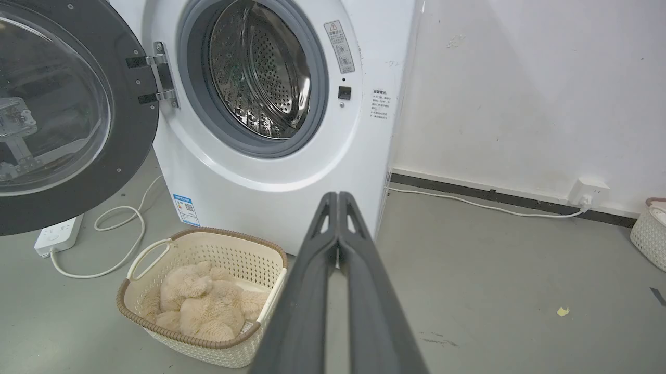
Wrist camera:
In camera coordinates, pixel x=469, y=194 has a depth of 102.5cm.
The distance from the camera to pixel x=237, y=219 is 71.0cm.
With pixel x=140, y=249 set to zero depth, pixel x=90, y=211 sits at 14.1cm.
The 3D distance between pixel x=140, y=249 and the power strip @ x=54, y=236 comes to 28.1cm.
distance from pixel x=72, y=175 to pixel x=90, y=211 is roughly 58.0cm
